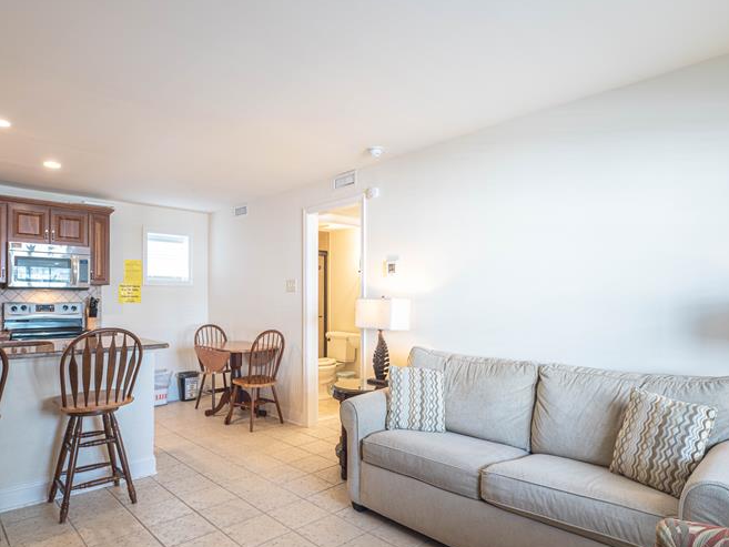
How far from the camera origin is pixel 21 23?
202cm

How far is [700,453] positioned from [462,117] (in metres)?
2.21

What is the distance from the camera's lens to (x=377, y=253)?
4.02m

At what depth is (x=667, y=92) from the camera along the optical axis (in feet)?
8.36

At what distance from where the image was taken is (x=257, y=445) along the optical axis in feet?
13.2

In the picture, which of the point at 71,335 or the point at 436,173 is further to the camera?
the point at 71,335

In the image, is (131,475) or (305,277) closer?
(131,475)

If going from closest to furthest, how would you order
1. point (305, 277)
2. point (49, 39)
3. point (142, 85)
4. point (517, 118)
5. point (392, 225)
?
point (49, 39)
point (142, 85)
point (517, 118)
point (392, 225)
point (305, 277)

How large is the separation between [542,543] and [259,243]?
162 inches

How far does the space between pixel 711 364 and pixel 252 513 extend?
102 inches

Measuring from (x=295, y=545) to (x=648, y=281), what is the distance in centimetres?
232

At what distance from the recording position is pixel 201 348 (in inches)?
200

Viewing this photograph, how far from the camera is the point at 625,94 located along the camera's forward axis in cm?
270

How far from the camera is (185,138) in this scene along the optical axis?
3.42 meters

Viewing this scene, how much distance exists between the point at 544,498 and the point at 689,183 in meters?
1.72

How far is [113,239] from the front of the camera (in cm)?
545

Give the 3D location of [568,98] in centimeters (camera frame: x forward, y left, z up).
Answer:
(285, -118, 100)

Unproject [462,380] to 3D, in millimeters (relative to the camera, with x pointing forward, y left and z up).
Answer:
(2985, -612, -679)

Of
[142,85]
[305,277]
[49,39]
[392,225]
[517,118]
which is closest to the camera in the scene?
[49,39]

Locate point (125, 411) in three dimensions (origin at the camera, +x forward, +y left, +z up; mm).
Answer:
(3252, 1665, -970)

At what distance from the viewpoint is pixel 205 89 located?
2642 mm

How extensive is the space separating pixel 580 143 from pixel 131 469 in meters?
3.63
